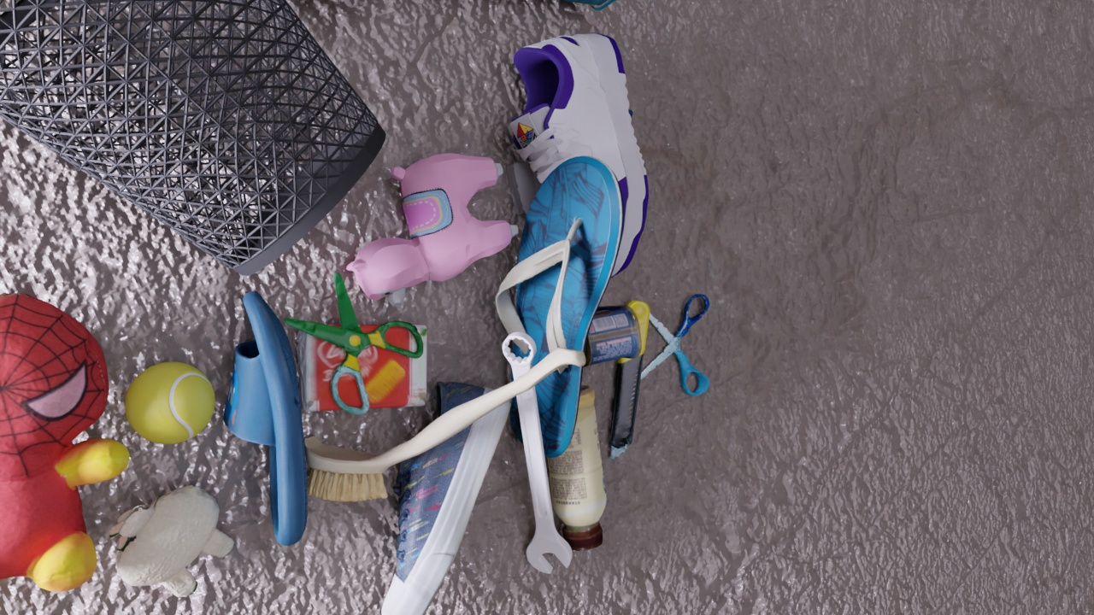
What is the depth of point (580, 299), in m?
0.70
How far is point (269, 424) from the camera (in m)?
0.61
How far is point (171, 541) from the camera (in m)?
0.60
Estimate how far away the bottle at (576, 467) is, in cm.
79.9
